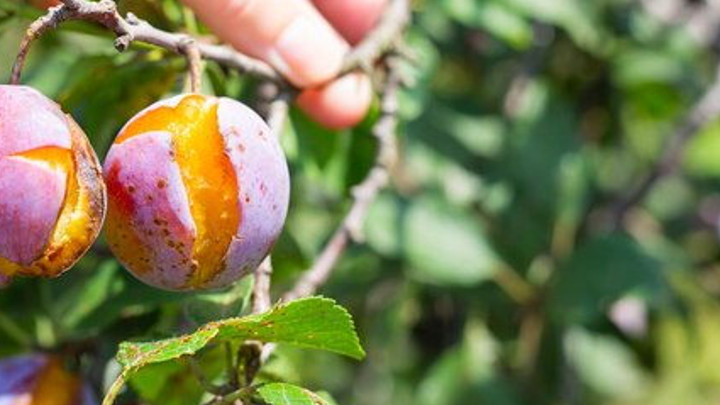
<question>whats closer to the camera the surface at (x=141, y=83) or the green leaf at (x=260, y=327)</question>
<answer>green leaf at (x=260, y=327)</answer>
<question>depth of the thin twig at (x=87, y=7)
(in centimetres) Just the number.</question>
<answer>40.9</answer>
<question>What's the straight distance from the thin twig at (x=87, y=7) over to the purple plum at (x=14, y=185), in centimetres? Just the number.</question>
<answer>4.3</answer>
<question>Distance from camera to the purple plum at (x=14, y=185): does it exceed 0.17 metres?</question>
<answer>yes</answer>
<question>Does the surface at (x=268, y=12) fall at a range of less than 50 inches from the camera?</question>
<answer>yes</answer>
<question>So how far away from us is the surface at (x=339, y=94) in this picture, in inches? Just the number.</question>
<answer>21.5</answer>
